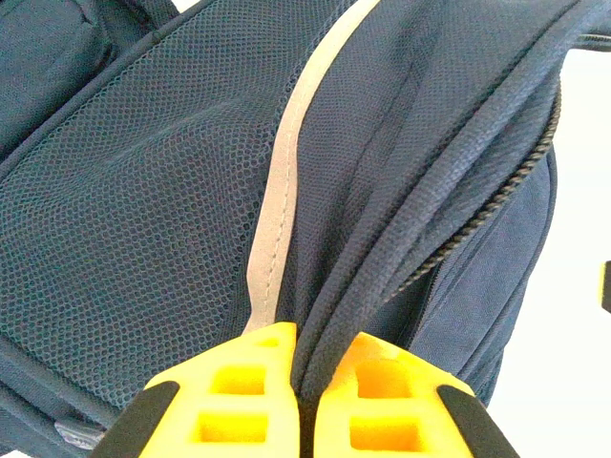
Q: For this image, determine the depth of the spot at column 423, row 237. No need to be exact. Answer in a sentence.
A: The camera is separated from the spot at column 423, row 237 by 7 centimeters.
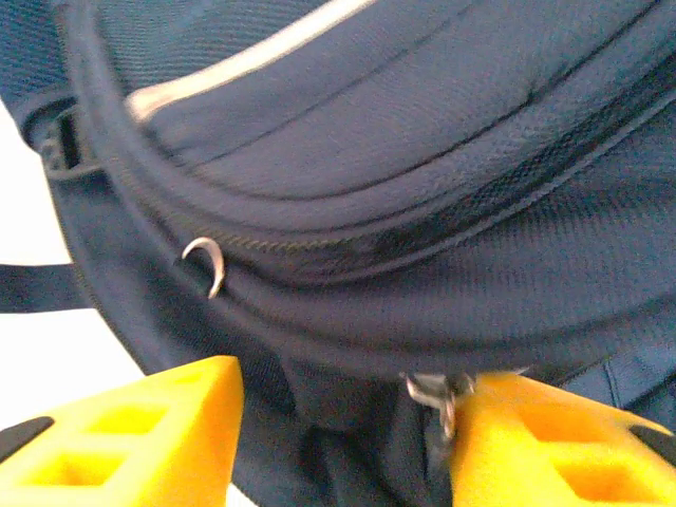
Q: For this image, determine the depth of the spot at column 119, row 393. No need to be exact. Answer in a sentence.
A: The camera is separated from the spot at column 119, row 393 by 7 centimeters.
